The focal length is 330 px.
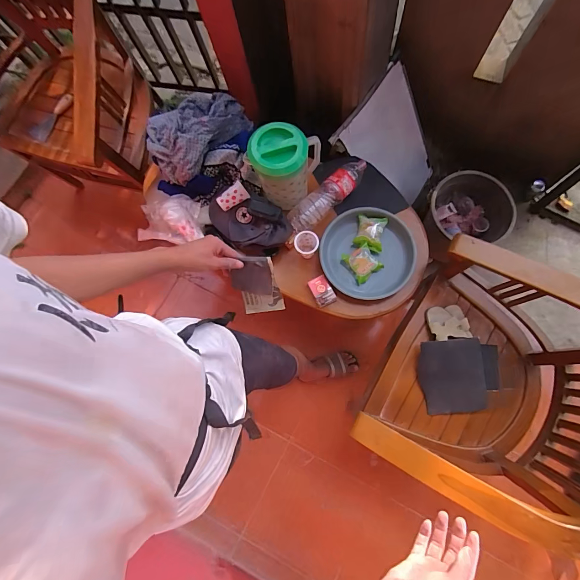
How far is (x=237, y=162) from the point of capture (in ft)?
3.550

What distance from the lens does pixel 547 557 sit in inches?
48.77

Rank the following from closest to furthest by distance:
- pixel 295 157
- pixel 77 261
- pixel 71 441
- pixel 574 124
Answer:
1. pixel 71 441
2. pixel 77 261
3. pixel 295 157
4. pixel 574 124

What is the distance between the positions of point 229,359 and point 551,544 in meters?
0.713

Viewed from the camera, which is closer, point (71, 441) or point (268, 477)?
point (71, 441)

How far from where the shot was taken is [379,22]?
123.7 cm

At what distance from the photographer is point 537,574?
1.250m

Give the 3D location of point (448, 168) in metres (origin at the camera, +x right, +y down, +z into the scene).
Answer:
(0.901, -0.689, 1.805)

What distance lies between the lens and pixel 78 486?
9.59 inches

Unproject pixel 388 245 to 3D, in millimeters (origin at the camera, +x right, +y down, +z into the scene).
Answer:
(327, -146, 1061)

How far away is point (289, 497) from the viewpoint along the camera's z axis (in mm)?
1388

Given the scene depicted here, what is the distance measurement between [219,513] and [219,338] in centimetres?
110.4

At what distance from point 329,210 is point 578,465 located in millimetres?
951

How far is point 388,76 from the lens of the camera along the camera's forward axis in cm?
112.7

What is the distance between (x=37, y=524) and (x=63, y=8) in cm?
169.8

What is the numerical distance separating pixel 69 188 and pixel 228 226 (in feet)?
4.086

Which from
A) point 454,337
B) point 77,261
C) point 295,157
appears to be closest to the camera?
point 77,261

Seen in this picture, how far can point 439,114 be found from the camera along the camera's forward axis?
5.323 feet

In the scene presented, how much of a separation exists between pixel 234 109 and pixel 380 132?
21.06 inches

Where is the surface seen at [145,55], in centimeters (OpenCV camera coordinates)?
(-72.0, -118.9, 178.6)

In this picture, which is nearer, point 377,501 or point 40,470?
point 40,470

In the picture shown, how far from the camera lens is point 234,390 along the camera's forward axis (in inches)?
23.47

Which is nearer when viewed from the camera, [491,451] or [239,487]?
[491,451]
